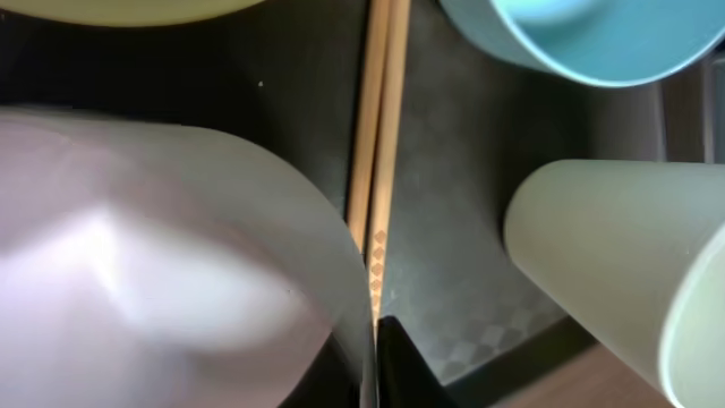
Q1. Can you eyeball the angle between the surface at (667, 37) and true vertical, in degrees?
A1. 17

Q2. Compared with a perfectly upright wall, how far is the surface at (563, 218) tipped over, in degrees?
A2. 8

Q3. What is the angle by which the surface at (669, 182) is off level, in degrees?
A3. 83

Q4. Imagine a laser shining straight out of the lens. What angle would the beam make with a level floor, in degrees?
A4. 69

